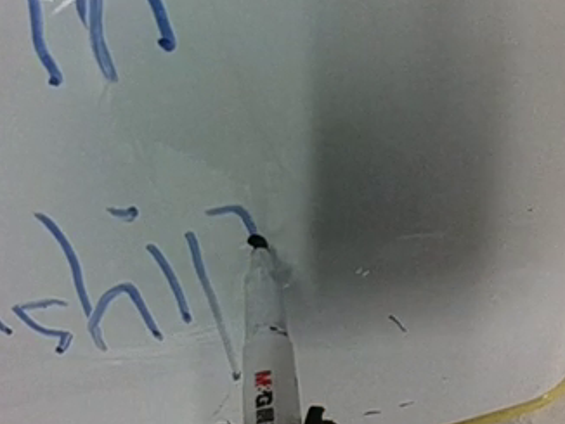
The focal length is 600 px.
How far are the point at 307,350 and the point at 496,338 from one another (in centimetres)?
5.9

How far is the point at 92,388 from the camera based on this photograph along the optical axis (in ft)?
0.554

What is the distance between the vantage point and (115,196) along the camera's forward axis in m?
0.134

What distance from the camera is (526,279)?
163 millimetres

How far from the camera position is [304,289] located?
155 mm

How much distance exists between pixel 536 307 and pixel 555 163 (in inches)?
1.99

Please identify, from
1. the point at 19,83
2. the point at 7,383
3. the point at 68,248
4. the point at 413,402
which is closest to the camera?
the point at 19,83

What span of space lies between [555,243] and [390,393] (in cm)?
6.9

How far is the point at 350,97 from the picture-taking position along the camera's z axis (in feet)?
0.415

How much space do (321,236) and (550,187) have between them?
62mm

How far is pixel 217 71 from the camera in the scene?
0.120m

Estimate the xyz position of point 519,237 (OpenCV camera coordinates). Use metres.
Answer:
(0.064, 0.008, 0.154)

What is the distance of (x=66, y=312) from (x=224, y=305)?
43 millimetres

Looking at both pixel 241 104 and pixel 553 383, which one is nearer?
pixel 241 104

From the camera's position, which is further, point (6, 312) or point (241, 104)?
point (6, 312)

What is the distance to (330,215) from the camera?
14.3 cm

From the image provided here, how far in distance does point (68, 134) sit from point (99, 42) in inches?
0.88

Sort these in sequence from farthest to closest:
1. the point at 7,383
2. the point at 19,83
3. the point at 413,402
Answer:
the point at 413,402, the point at 7,383, the point at 19,83

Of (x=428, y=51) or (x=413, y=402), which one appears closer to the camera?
(x=428, y=51)

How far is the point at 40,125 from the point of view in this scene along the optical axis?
0.122m

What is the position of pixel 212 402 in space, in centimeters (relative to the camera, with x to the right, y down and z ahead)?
(-2.1, 5.9, 17.7)

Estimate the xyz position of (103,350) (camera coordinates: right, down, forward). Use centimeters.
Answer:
(-5.0, 4.0, 16.0)

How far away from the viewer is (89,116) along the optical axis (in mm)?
122
